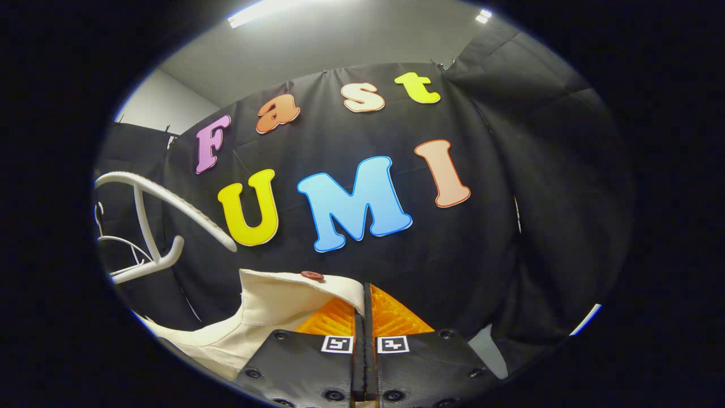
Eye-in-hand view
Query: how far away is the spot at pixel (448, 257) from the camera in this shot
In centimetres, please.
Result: 62.2 centimetres.
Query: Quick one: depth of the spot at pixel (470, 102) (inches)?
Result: 25.3 inches.
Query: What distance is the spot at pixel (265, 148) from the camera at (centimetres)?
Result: 64.2 centimetres.
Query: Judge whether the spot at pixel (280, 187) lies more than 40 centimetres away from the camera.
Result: Yep.
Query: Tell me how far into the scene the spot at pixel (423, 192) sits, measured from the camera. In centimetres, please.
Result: 62.9 centimetres.
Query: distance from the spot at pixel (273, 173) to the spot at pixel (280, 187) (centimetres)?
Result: 7.4 centimetres.
